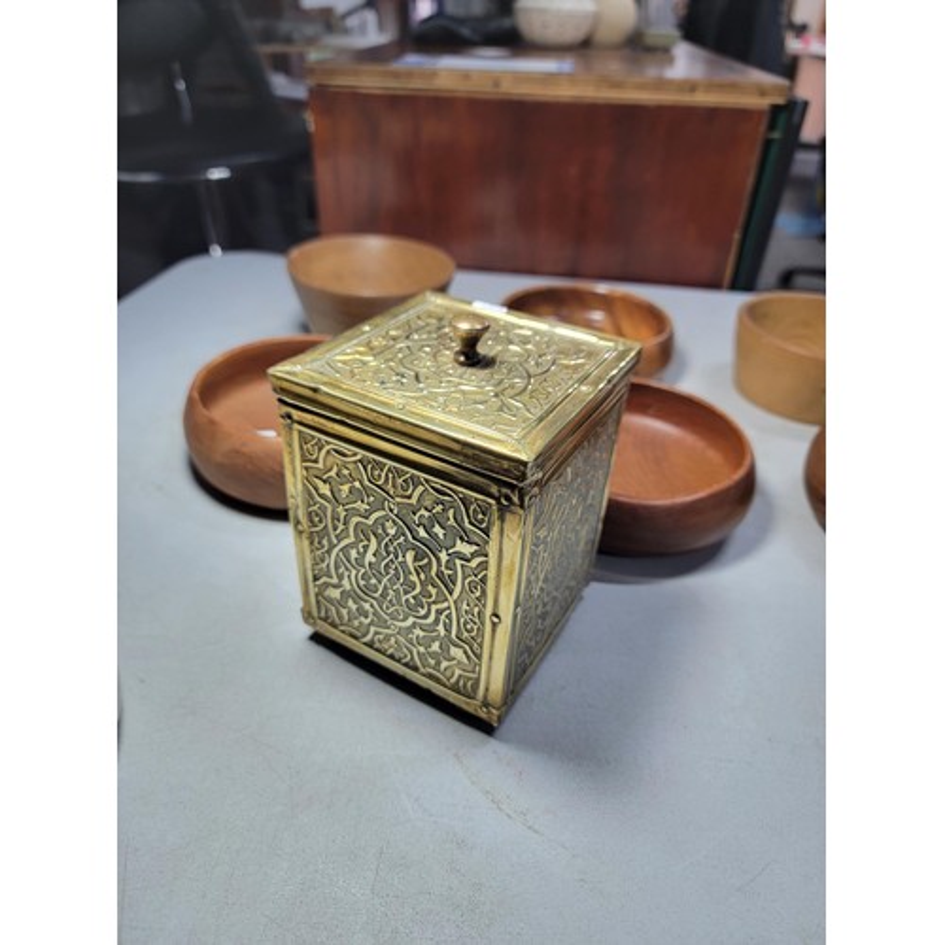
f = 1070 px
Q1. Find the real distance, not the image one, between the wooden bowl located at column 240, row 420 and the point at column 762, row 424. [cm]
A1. 33.9 centimeters

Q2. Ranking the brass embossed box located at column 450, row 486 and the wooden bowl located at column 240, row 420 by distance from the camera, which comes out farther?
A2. the wooden bowl

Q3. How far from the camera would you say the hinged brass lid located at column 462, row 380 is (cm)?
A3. 46.0 centimeters

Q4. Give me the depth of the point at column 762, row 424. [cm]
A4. 71.3 centimeters

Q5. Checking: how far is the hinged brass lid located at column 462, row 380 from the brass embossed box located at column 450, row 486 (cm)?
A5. 5.0 centimeters

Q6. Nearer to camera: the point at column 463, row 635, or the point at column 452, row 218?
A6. the point at column 463, row 635

